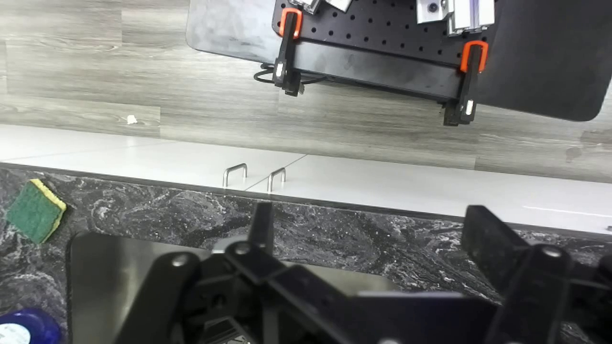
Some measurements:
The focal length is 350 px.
**Question:** What depth would a depth sensor at the camera report for the spot at pixel column 569, row 166? Reply in plain English.
**Answer:** The depth is 119.4 centimeters.

**Question:** What depth would a depth sensor at the camera report for the spot at pixel column 503, row 253? Reply in plain English.
**Answer:** The depth is 13.0 centimeters.

**Question:** What depth would a depth sensor at the camera report for the spot at pixel column 546, row 277? Reply in plain English.
**Answer:** The depth is 9.5 centimeters.

**Question:** What depth would a depth sensor at the camera report for the spot at pixel column 225, row 272? Reply in plain English.
**Answer:** The depth is 11.1 centimeters.

